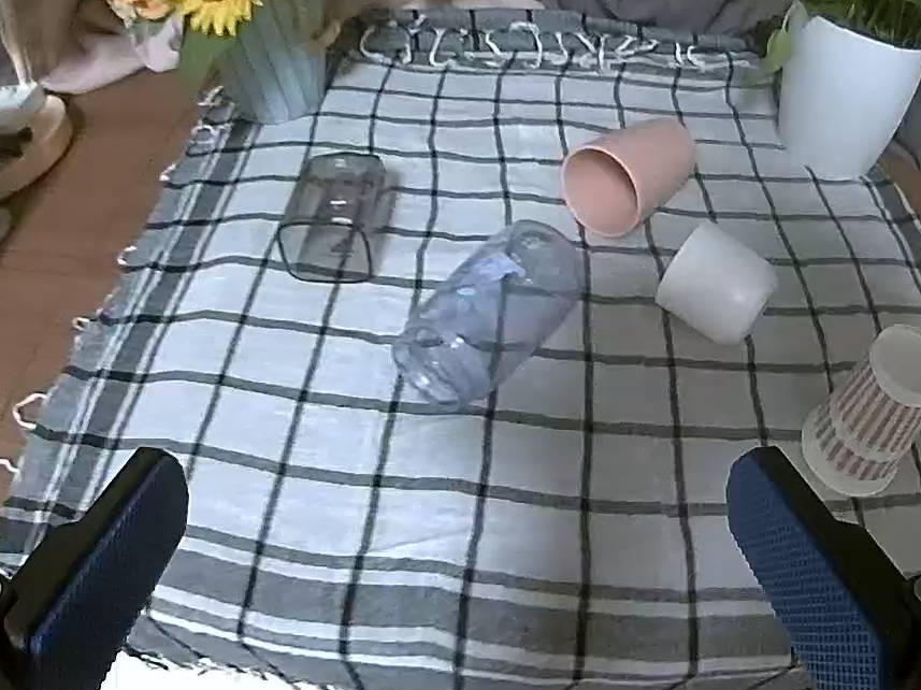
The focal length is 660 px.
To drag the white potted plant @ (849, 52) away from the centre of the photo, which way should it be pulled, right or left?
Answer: Right.
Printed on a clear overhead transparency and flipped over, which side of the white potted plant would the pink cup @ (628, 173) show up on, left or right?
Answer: Right.
